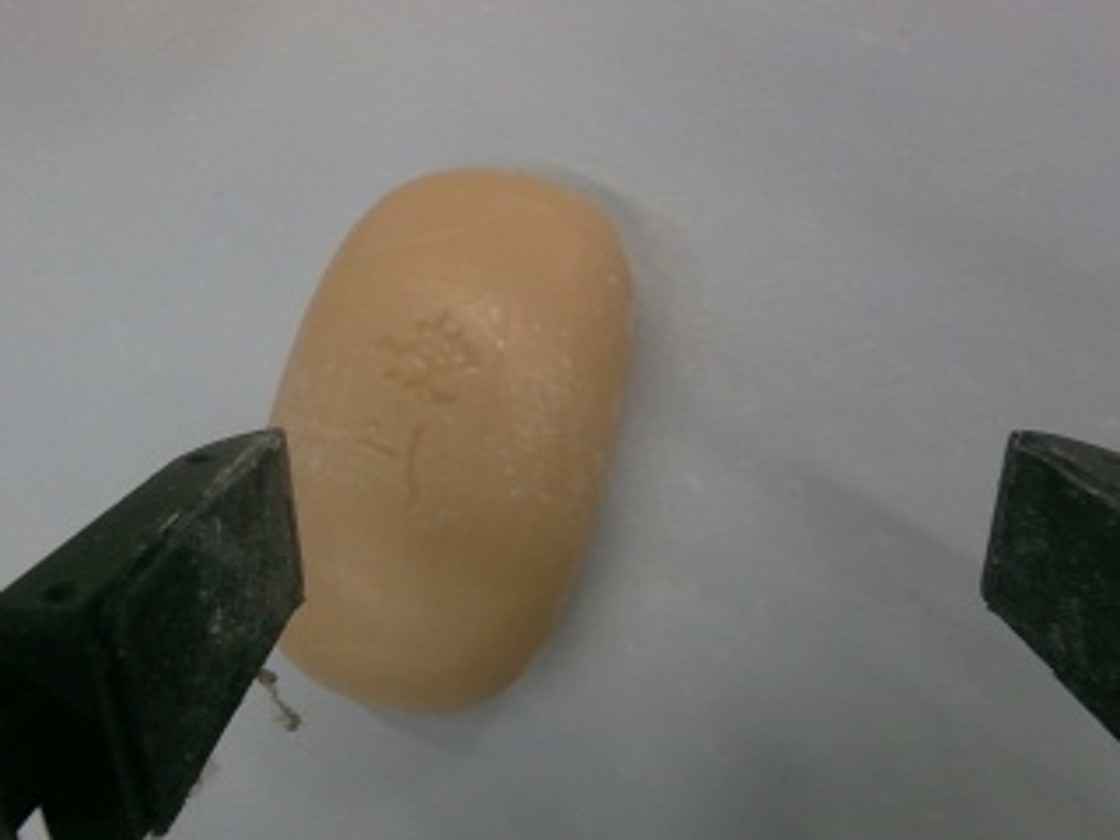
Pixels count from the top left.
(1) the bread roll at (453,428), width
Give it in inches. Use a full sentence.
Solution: In reality, the bread roll at (453,428) is 2.1 in wide.
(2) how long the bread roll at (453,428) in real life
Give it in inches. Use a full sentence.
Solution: Along its longest axis, the bread roll at (453,428) measures 3.4 in.
